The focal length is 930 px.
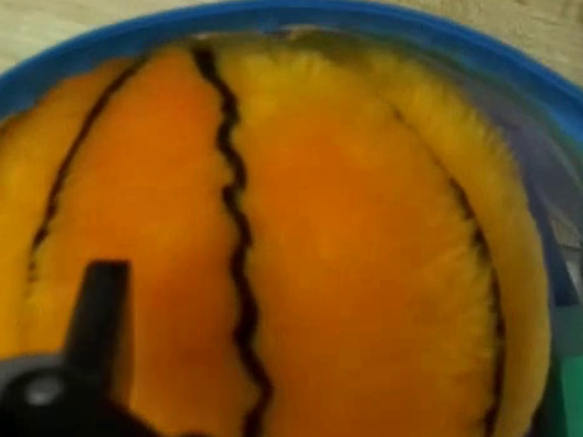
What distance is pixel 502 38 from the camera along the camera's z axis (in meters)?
0.45

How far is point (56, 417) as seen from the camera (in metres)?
0.11

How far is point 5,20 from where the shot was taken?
0.46 meters

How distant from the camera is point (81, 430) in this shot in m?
0.10

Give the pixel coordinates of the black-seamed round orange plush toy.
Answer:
(307, 247)

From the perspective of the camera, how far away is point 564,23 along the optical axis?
1.465 ft
